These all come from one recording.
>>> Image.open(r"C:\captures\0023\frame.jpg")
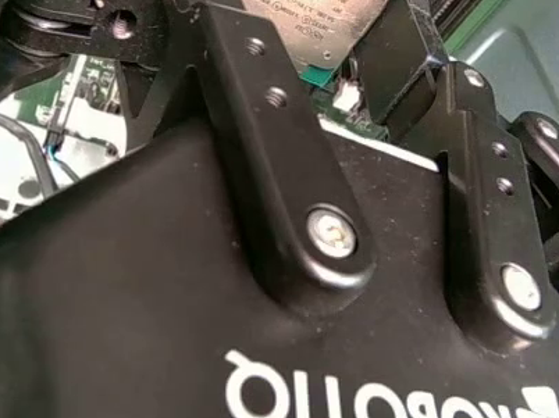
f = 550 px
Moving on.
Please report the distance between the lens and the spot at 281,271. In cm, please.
6.5 cm.

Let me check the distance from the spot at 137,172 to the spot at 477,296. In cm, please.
4.8 cm.

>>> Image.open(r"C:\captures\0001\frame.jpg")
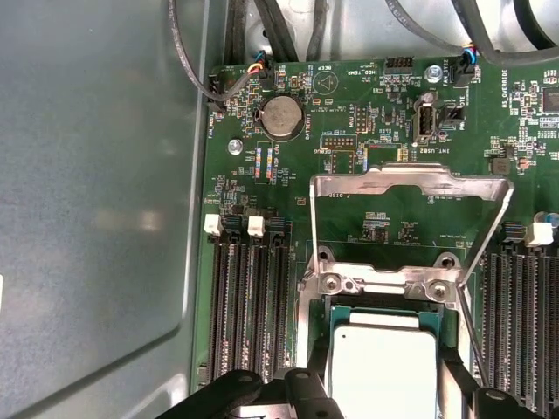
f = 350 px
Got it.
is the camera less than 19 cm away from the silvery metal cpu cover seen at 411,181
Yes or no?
Yes.

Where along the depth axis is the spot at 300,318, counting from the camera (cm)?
15.6 cm.

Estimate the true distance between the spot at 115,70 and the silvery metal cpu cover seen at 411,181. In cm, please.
10.0 cm.

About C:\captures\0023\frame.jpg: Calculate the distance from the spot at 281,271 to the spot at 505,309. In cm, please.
3.1 cm.

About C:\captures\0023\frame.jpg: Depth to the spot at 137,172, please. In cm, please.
7.3 cm.

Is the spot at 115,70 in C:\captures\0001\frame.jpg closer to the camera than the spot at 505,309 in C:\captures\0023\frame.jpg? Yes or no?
No.

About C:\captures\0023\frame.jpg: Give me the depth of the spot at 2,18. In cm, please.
10.1 cm.

